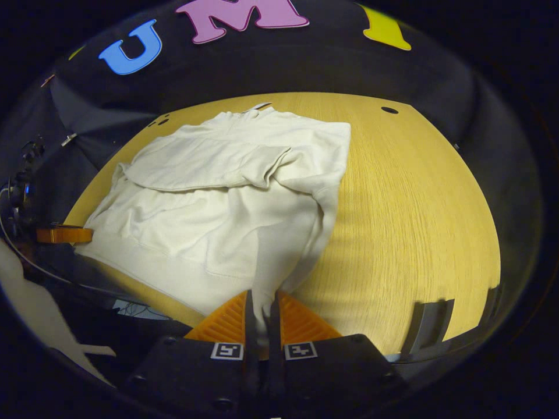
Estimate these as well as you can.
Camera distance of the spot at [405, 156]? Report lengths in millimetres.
293 mm
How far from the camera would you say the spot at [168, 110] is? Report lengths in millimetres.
647 mm
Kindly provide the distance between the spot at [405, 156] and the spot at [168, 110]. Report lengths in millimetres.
933 mm
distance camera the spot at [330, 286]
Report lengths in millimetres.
178 mm
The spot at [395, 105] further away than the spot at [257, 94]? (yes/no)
no
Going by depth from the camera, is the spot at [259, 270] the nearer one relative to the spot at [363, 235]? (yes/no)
yes
